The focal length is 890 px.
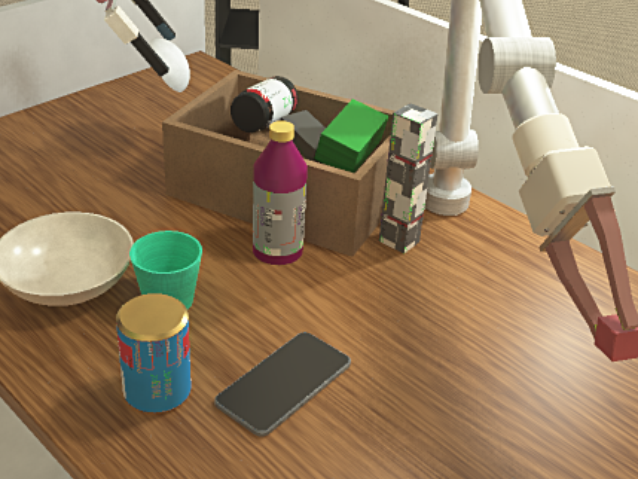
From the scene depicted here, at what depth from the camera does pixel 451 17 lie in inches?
46.34

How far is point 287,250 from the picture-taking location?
3.811 feet

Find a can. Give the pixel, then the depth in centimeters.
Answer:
(153,353), 89.5 centimeters

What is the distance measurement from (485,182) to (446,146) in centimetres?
34.5

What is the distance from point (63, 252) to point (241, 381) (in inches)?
13.12

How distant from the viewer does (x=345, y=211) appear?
116.2 cm

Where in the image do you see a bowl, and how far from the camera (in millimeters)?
(174, 64), 1237 millimeters

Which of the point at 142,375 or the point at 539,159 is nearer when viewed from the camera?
the point at 539,159

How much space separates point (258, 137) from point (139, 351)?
45.6 centimetres

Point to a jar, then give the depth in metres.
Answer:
[263,104], 1.230 metres

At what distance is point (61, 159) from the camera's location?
136.0 centimetres

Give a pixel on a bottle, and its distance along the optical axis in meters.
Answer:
(278,198), 1.111 meters

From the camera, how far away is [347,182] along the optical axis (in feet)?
3.728

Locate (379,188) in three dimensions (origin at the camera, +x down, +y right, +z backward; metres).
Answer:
(-0.070, 0.083, -1.216)

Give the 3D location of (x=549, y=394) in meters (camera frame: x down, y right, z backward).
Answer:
(0.172, 0.254, -1.007)

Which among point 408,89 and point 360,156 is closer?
point 360,156

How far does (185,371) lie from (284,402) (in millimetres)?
113

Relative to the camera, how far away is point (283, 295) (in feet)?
3.681

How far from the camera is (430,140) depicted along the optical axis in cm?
113.1

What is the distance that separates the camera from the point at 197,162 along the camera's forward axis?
1.235 metres
